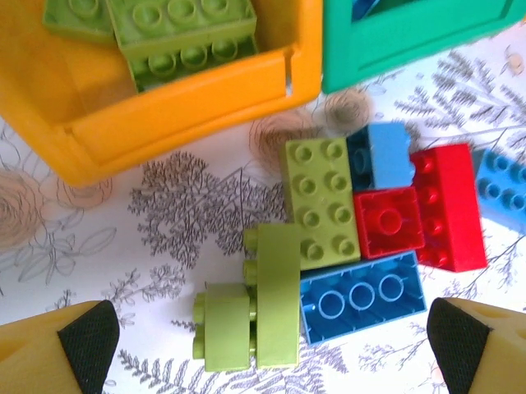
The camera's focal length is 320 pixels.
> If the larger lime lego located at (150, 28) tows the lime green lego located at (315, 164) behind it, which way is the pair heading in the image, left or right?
left
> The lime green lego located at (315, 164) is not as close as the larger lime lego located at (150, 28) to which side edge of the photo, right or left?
left
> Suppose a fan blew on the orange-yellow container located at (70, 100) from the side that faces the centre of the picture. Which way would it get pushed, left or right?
left
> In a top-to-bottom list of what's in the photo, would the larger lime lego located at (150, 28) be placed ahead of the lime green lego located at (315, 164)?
yes
